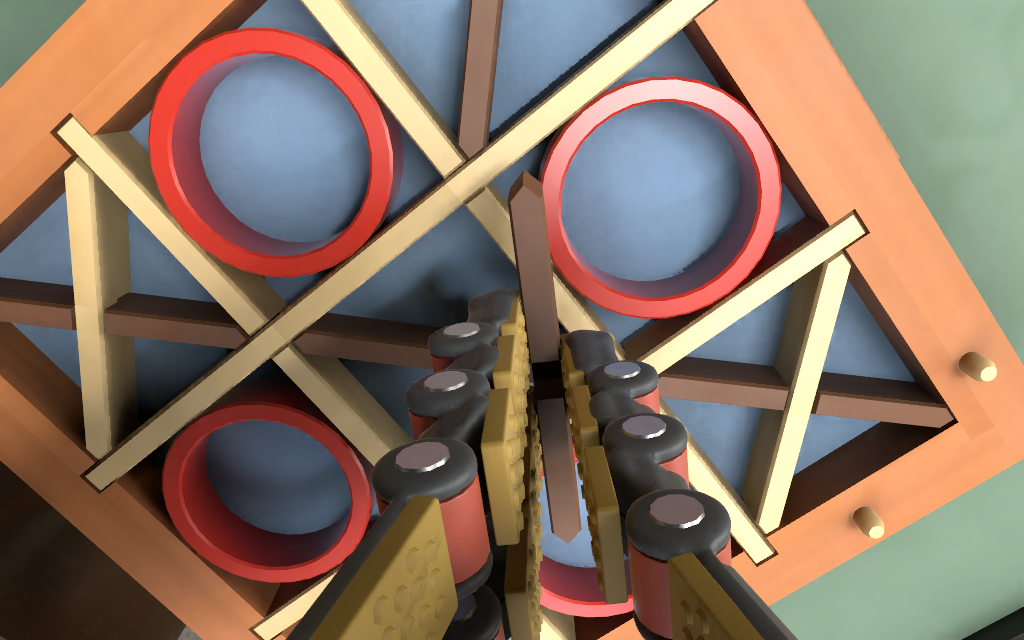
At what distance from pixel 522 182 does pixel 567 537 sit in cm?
9.4

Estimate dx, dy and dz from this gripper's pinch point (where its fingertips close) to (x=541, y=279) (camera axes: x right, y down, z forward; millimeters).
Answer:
(-2, -28, 0)

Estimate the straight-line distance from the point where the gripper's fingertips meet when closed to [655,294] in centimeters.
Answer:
6.6

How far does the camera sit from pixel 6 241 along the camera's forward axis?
0.745ft

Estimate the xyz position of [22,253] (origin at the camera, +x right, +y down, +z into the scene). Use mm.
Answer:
(-158, -21, 233)

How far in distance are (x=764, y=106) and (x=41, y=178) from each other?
0.20 metres

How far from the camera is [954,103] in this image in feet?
0.74

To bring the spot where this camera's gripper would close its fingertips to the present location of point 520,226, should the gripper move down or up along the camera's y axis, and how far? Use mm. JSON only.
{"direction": "up", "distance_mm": 40}

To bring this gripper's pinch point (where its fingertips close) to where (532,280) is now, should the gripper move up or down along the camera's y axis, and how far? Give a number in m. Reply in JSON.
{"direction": "up", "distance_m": 0.028}

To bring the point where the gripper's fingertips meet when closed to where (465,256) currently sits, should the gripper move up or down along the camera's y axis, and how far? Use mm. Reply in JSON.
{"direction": "up", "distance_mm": 39}

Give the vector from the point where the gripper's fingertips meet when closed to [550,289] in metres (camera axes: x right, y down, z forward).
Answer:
(0.000, -0.025, 0.001)

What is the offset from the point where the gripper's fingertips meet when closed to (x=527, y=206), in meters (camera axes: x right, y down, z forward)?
(-0.005, -0.044, -0.005)

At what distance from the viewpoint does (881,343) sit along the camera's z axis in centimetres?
23.8

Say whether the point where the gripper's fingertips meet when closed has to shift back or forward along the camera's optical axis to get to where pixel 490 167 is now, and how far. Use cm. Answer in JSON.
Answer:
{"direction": "forward", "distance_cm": 3.4}

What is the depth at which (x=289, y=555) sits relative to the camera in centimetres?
25.3

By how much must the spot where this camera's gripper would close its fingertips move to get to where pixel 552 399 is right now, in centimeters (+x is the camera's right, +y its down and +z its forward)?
(0.1, 0.1, 1.0)

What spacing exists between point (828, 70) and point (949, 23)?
0.193 ft

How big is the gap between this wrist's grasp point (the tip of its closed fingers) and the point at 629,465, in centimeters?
5.0

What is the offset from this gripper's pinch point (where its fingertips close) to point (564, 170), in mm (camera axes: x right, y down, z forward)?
(6, -60, 34)

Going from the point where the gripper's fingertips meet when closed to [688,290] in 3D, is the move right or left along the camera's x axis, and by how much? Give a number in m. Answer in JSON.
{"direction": "right", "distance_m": 0.044}
